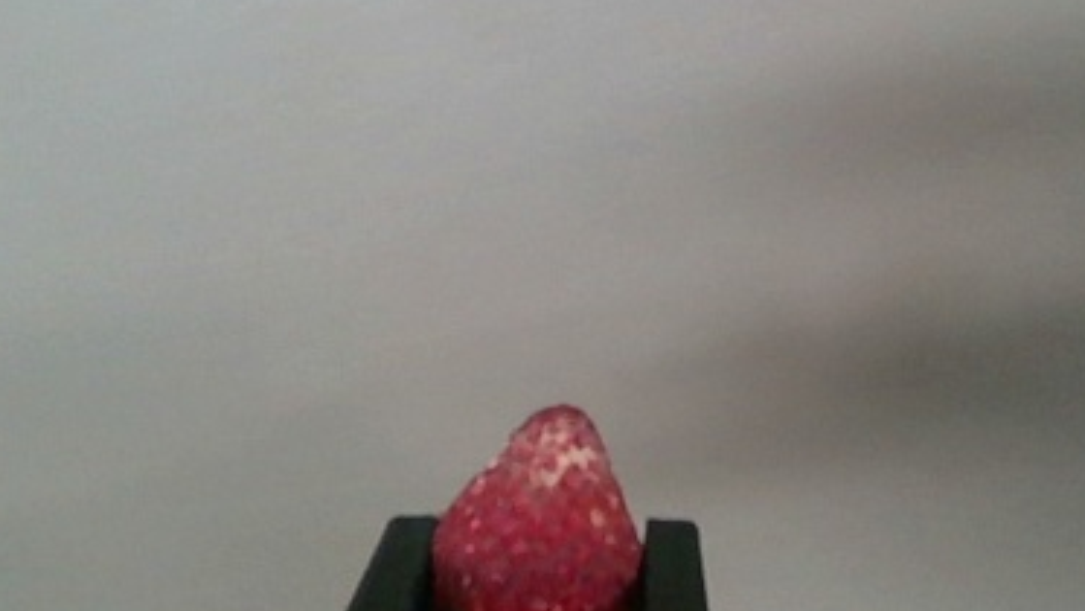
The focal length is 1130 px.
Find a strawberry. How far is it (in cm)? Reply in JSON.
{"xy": [539, 536], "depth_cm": 14.3}
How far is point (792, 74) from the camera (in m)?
0.265
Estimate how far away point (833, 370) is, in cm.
27.6
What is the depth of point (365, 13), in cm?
27.8
